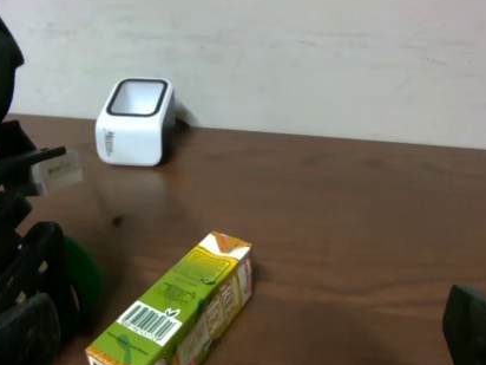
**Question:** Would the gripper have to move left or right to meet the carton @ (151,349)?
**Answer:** From what I can see, left.

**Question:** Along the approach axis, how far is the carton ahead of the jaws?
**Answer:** Approx. 8.2 centimetres.

